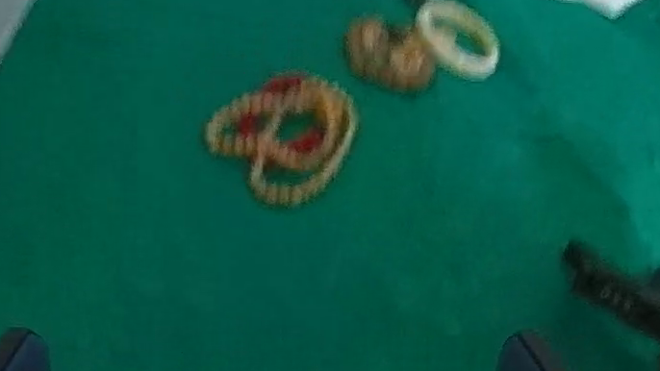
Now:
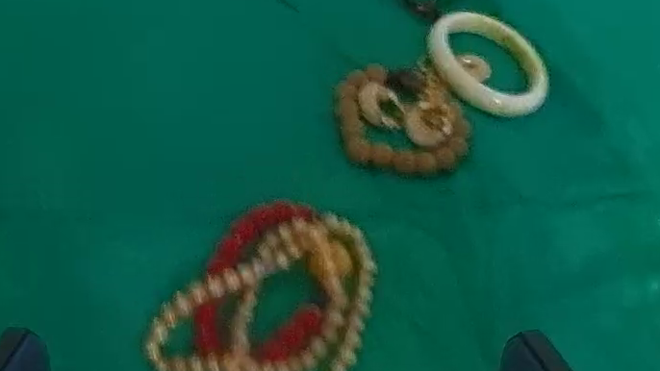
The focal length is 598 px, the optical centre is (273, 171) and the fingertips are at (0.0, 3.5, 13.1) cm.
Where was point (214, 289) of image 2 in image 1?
[254, 109]
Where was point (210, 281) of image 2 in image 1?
[252, 104]
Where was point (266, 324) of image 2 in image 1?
[284, 136]
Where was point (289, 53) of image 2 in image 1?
[319, 1]
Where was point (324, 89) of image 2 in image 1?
[340, 25]
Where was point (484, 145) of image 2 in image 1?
[444, 83]
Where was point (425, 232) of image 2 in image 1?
[394, 117]
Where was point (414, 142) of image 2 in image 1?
[394, 68]
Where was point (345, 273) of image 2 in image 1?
[339, 119]
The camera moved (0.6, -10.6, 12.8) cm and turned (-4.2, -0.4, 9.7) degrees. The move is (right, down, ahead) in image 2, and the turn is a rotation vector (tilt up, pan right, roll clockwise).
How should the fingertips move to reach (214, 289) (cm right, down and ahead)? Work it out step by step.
Match in image 1: (254, 109)
Lens distortion: small
With the camera's turn undone = (254, 109) rotated by (4.2, 0.4, -9.7) degrees = (244, 68)
Parallax in y = 68 - 289 = -221 px
Pixels from centre = 68 - 171 = -103 px
Depth = (focal length * move down - pixels from centre * move ahead) / parallax = (598 * (-10.6) - (-103) * 12.8) / (-221) = (-6338.8 - (-1318.4)) / (-221) = -5020.4 / (-221) = 22.7 cm
Right of the camera = (x - centre x) * depth / focal length = (214 - 273) * 22.7 / 598 = -2.2 cm
Down from the camera = (y - centre y) * depth / focal length = (289 - 171) * 22.7 / 598 = 4.5 cm
Offset = (right, down, depth) - fingertips = (-2.2, 4.5, 22.7) - (0.0, 3.5, 13.1) = (-2.2, 1.0, 9.6) cm
Between the fingers? no
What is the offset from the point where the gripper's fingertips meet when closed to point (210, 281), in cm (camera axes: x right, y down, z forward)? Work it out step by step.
Match in image 1: (252, 104)
Lens distortion: small
With the camera's turn undone = (252, 104) rotated by (4.2, 0.4, -9.7) degrees = (241, 64)
Parallax in y = 64 - 281 = -217 px
Pixels from centre = 64 - 171 = -107 px
Depth = (focal length * move down - pixels from centre * move ahead) / parallax = (598 * (-10.6) - (-107) * 12.8) / (-217) = (-6338.8 - (-1369.6)) / (-217) = -4969.2 / (-217) = 22.9 cm
Right of the camera = (x - centre x) * depth / focal length = (210 - 273) * 22.9 / 598 = -2.4 cm
Down from the camera = (y - centre y) * depth / focal length = (281 - 171) * 22.9 / 598 = 4.2 cm
Offset = (right, down, depth) - fingertips = (-2.4, 4.2, 22.9) - (0.0, 3.5, 13.1) = (-2.4, 0.7, 9.8) cm
Between the fingers? no
